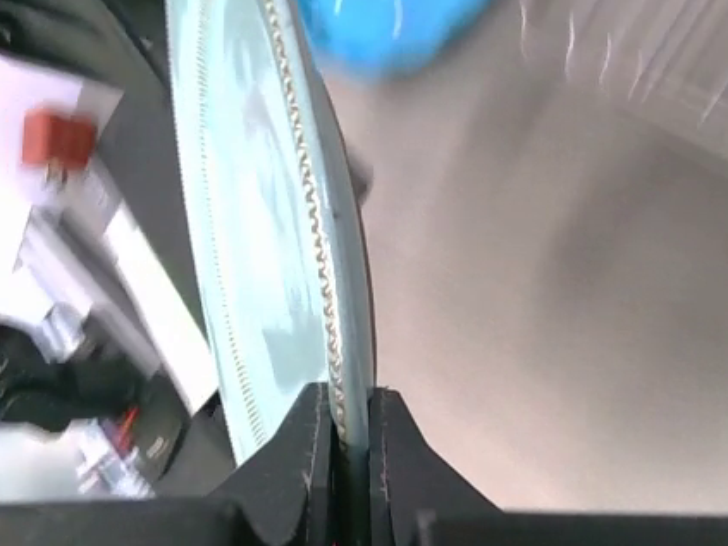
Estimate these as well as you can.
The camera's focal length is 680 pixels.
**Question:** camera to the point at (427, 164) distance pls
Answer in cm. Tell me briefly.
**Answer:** Roughly 45.0 cm.

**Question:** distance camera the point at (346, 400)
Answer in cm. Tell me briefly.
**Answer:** It's 11.2 cm away.

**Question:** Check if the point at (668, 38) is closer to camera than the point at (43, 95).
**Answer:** yep

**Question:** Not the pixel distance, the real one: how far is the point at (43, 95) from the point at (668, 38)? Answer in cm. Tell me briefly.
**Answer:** That's roughly 66.2 cm.

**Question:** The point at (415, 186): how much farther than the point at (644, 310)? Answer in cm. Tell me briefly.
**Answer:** Just about 10.5 cm.

